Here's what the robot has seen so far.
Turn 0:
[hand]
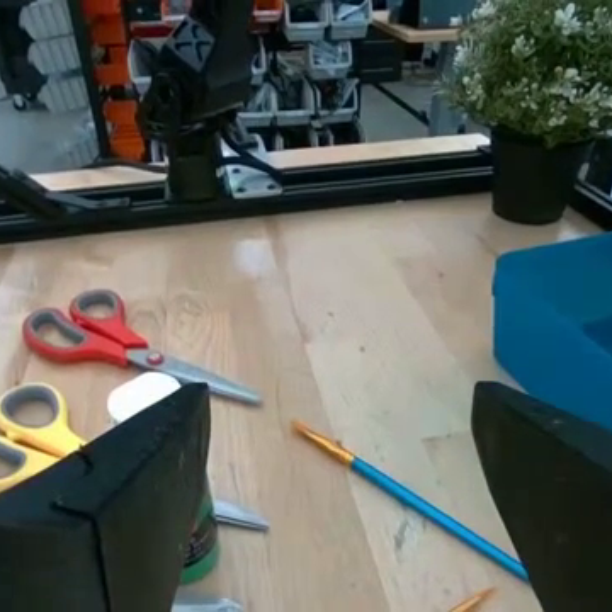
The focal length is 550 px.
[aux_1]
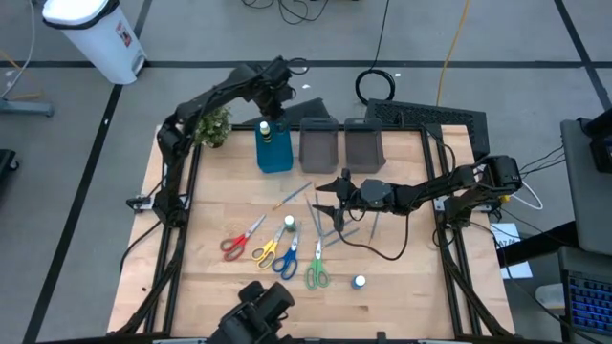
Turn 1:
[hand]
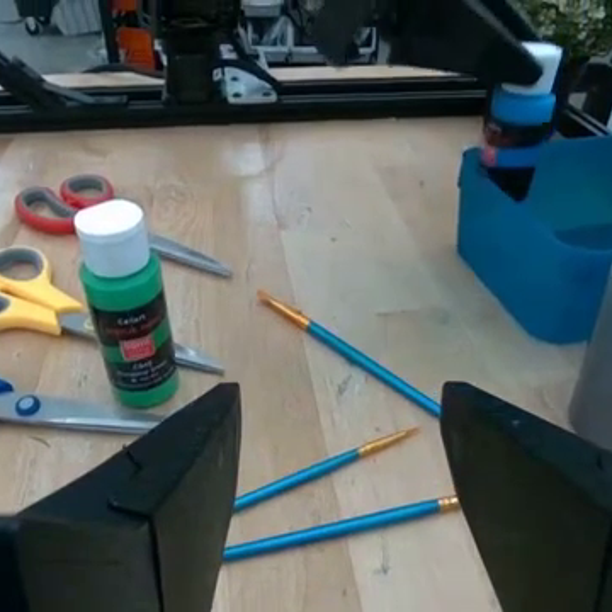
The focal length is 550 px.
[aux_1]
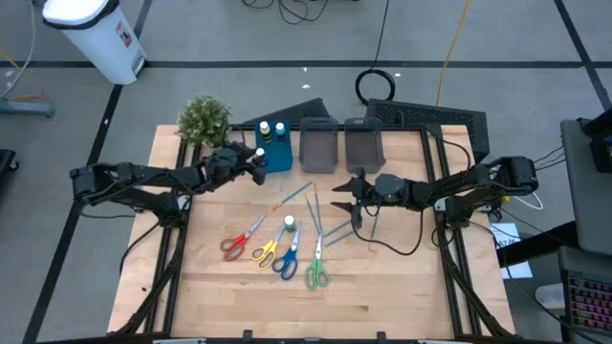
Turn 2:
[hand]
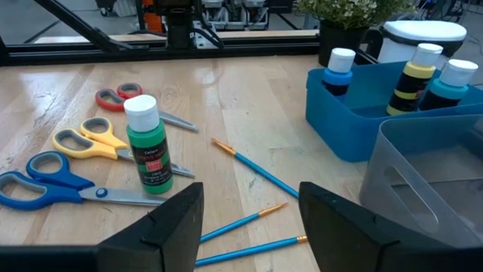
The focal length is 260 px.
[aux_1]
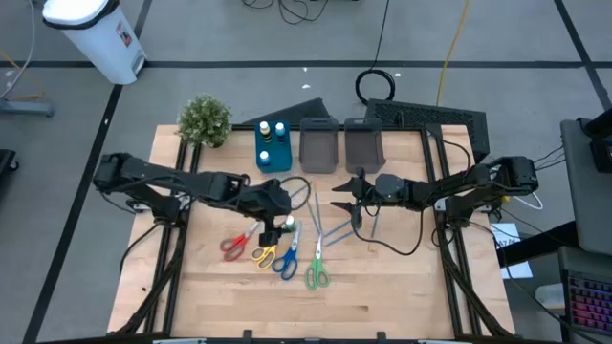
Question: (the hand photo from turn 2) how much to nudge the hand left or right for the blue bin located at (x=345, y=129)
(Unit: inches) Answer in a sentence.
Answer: The lateral shift required before the jaws line up with the blue bin located at (x=345, y=129) is 4.7 in right.

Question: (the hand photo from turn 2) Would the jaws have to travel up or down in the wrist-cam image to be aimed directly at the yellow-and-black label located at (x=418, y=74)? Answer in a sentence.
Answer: Going by the hand-eye camera, the hand must shift toward the yellow-and-black label located at (x=418, y=74) up.

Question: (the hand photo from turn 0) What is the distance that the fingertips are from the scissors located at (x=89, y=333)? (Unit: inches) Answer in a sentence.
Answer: From the end effector fingertips to the scissors located at (x=89, y=333) it is 12.3 in.

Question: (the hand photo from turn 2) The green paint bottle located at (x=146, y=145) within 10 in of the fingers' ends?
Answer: Yes

